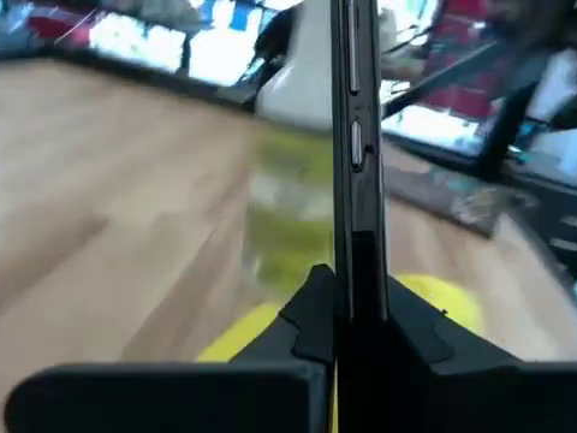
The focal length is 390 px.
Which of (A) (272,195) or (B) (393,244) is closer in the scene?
(A) (272,195)

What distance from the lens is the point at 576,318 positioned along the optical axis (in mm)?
315

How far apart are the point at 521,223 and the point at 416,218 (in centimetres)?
16.1

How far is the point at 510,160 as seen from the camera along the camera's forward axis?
0.57 metres

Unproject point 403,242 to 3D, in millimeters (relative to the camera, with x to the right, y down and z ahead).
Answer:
(113, 25, 373)

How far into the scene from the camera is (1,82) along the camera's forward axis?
0.51 metres

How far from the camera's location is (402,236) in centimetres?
38.3

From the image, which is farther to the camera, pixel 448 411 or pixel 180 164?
pixel 180 164

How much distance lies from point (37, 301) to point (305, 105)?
183 mm

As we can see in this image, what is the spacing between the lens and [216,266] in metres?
0.28

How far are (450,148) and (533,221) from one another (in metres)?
0.18

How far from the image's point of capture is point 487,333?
0.28 m

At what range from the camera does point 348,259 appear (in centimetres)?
8.2

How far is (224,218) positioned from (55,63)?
0.50 meters

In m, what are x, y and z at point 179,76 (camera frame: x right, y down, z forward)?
(-0.182, -0.236, 0.670)

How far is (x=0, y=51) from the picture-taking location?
593 mm

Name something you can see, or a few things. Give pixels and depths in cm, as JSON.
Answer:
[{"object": "slim black smartphone", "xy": [351, 179], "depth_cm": 8.3}]

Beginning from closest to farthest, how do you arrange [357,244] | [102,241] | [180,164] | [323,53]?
[357,244]
[323,53]
[102,241]
[180,164]
